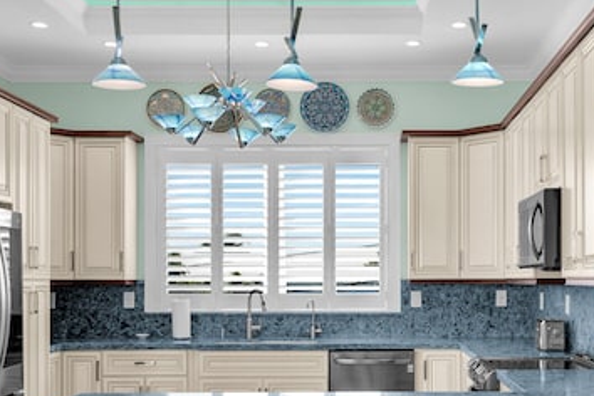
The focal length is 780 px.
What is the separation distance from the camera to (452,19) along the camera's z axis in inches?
180

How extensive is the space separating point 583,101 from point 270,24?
2.35 meters

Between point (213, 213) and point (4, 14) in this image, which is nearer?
point (4, 14)

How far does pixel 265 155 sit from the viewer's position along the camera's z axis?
5.88m

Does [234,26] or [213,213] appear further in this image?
[213,213]

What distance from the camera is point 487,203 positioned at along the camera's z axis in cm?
518

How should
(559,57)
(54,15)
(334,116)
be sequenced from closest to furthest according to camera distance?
(559,57), (54,15), (334,116)

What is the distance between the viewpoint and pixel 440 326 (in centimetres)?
558

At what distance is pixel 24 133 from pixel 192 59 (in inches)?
51.7

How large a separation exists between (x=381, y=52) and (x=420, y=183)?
908 millimetres

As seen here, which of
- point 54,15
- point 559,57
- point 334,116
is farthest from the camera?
point 334,116

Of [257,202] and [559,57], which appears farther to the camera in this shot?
[257,202]

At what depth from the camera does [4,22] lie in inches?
196

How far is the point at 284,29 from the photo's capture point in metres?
4.95

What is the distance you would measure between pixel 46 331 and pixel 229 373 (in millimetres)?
1157

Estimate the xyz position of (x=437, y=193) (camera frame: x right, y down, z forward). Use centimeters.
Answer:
(96, -3, 531)

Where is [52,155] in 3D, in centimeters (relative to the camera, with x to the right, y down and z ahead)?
(-165, -28, 557)

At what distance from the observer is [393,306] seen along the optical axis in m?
5.66

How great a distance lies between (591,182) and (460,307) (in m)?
2.68

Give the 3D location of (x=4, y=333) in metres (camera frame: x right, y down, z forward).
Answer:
(-1.52, 0.71, 4.20)

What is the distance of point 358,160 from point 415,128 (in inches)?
18.9

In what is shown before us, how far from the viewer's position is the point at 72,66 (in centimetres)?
581

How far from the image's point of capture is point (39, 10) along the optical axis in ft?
15.5
